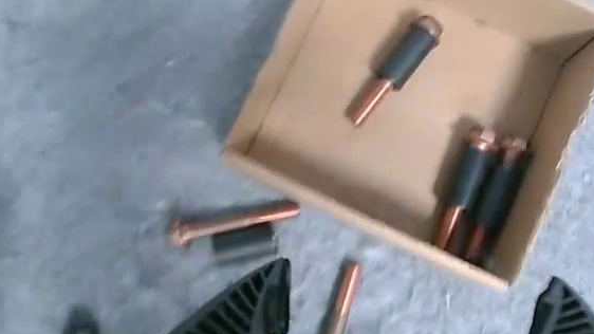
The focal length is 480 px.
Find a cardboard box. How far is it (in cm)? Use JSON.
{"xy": [515, 68], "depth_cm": 28.7}
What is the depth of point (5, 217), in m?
0.28
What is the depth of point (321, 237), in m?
0.28
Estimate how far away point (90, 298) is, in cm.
27.2
